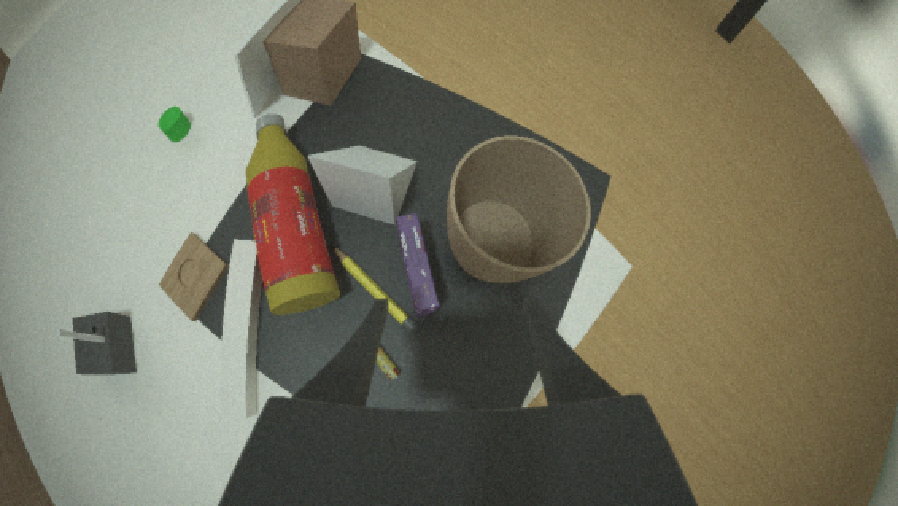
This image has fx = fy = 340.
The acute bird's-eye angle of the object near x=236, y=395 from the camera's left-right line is 90°.
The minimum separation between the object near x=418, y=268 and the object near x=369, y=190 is 1.4 centimetres.
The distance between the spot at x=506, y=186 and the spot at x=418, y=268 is 10.9 centimetres.
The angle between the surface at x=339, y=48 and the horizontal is 90°.
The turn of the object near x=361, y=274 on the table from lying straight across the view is 43°.
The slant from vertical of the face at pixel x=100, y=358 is 90°.
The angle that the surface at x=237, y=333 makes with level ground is 0°.
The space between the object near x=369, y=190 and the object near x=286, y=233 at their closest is 1.1 centimetres.
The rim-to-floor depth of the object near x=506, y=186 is 8.7 centimetres.
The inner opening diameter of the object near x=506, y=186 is 9.2 centimetres.
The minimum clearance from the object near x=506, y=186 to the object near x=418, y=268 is 1.9 centimetres.
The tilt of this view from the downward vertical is 16°.
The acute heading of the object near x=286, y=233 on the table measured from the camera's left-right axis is 69°.
